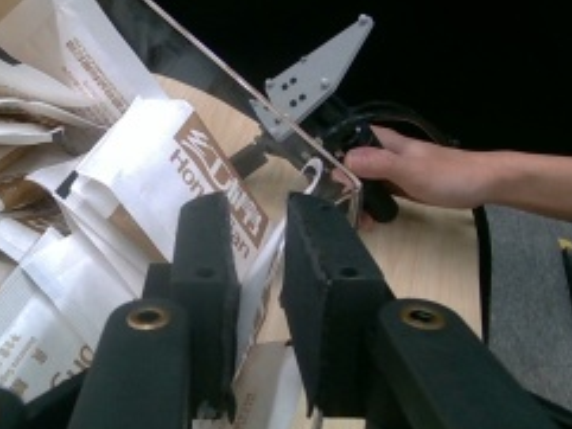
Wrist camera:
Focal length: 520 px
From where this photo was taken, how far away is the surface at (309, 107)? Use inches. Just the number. 13.8
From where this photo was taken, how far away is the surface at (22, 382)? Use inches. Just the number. 3.7
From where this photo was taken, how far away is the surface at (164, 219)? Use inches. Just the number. 4.9
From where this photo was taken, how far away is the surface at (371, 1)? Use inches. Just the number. 20.1
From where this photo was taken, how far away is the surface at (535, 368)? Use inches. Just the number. 49.7
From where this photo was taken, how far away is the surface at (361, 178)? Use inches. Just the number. 15.6
